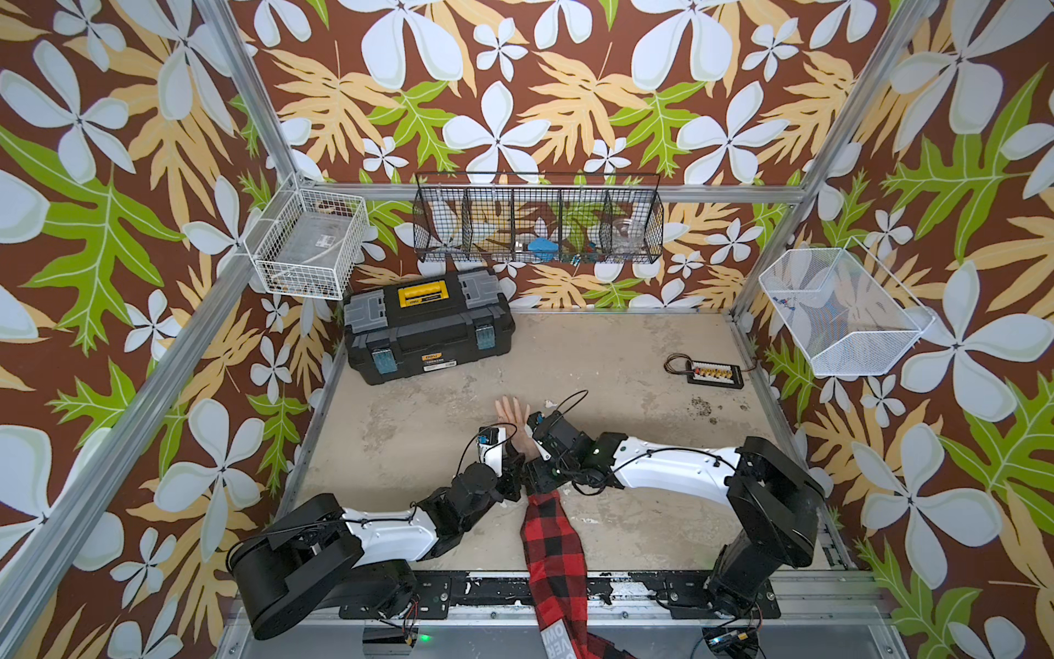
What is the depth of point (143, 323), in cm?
56.9
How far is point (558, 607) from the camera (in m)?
0.725
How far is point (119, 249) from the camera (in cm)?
53.9
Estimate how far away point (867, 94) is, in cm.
77.8
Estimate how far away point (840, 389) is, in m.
0.856
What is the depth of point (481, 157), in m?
0.904
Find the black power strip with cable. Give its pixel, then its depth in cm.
(715, 374), 107.0 cm
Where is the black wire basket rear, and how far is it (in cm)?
(495, 218), 99.5 cm
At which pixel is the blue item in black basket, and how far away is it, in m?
(544, 250), 0.958 m
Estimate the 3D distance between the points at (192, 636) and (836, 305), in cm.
134.7
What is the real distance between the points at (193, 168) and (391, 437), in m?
0.637
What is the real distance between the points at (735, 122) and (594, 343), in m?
0.610
